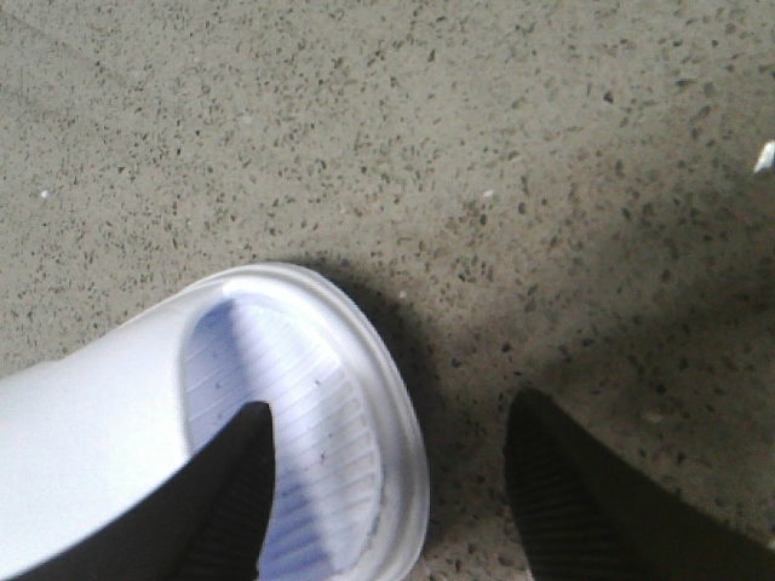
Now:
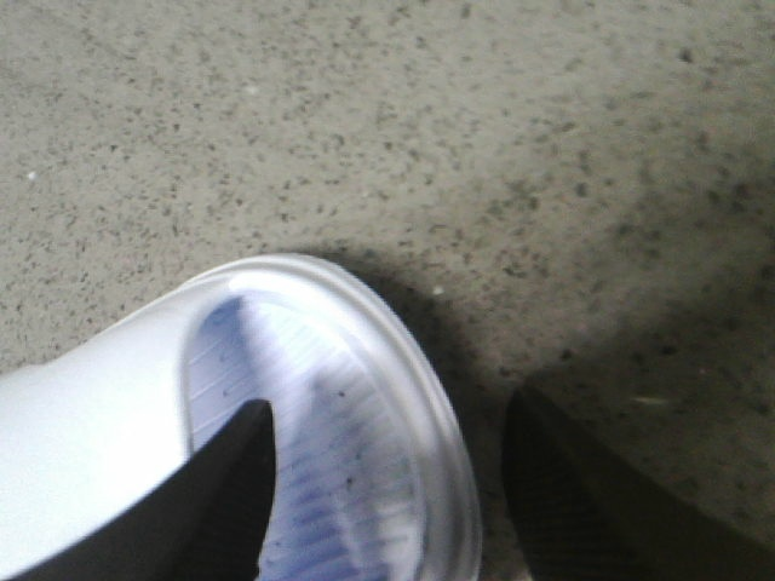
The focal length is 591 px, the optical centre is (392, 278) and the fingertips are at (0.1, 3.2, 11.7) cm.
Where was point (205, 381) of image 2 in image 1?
[200, 376]
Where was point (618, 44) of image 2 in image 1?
[554, 86]
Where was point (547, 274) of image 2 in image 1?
[493, 279]
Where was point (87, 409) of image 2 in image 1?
[93, 402]
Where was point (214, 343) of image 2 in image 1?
[208, 341]
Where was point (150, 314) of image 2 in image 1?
[151, 316]
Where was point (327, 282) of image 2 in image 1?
[308, 287]
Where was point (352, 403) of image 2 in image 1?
[325, 389]
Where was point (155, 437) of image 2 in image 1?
[157, 426]
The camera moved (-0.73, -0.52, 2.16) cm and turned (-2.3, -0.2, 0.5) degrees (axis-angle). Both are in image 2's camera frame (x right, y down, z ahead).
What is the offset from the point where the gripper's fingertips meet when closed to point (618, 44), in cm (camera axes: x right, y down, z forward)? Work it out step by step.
In image 1: (554, 86)
Lens distortion: small
Corrected for the turn = (554, 86) rotated by (2.3, 0.2, -0.5) degrees = (557, 58)
Parallax in x = 557 − 618 = -61 px
Pixels from centre = 557 − 392 = 165 px
Depth = (focal length × move right − pixels from centre × move ahead) / parallax = (591 × (-0.73) − 165 × 2.16) / (-61) = (-431.43 − 356.4) / (-61) = -787.83 / (-61) = 12.9 cm
Right of the camera = (x − centre x) × depth / focal length = (618 − 392) × 12.9 / 591 = 4.9 cm
Down from the camera = (y − centre y) × depth / focal length = (44 − 278) × 12.9 / 591 = -5.1 cm
From the fingertips = (right, down, depth) − fingertips = (4.9, -5.1, 12.9) − (0.1, 3.2, 11.7) = (4.8, -8.3, 1.2) cm
Would closing now pinch that exact spot? no
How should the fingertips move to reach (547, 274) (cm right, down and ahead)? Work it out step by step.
In image 1: (493, 279)
Lens distortion: small
Corrected for the turn = (493, 279) rotated by (2.3, 0.2, -0.5) degrees = (495, 254)
Parallax in x = 495 − 547 = -52 px
Pixels from centre = 495 − 392 = 103 px
Depth = (focal length × move right − pixels from centre × move ahead) / parallax = (591 × (-0.73) − 103 × 2.16) / (-52) = (-431.43 − 222.48) / (-52) = -653.91 / (-52) = 12.6 cm
Right of the camera = (x − centre x) × depth / focal length = (547 − 392) × 12.6 / 591 = 3.3 cm
Down from the camera = (y − centre y) × depth / focal length = (274 − 278) × 12.6 / 591 = -0.1 cm
From the fingertips = (right, down, depth) − fingertips = (3.3, -0.1, 12.6) − (0.1, 3.2, 11.7) = (3.2, -3.3, 0.9) cm
Would closing now pinch that exact spot? no
